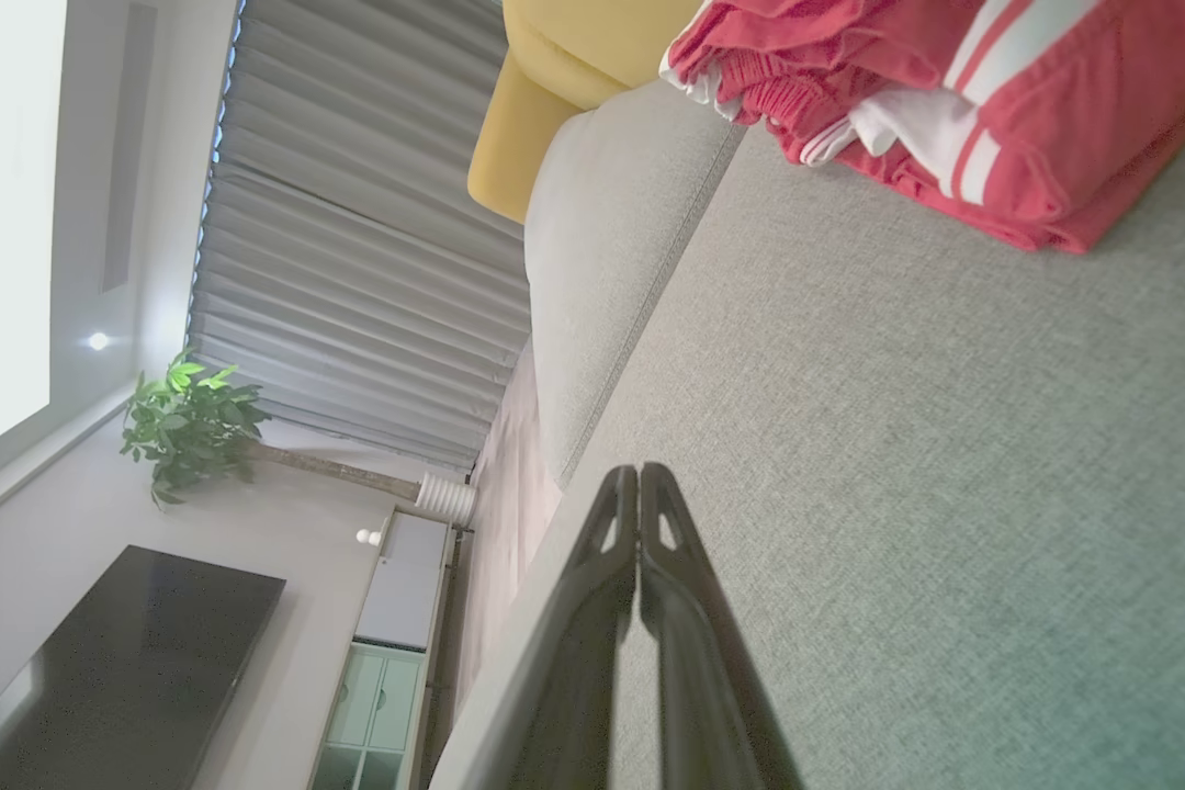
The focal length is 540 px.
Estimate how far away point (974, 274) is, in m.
0.153
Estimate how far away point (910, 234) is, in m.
0.180
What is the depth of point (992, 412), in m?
0.138
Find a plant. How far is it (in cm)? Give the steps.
Location: (195, 415)
Endpoints: (171, 502), (208, 376)
Span in the image = sqrt((208 - 171)^2 + (502 - 376)^2) = 131 px
True span: about 72.2 cm
Distance = focal length * true span / span in the image = 540 * 72.2 / 131 = 297.6 cm
